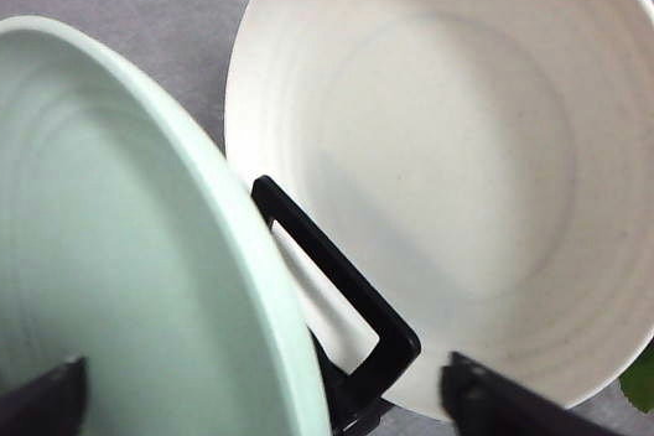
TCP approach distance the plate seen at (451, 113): 11 centimetres
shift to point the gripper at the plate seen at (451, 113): Right by 7 centimetres and up by 5 centimetres
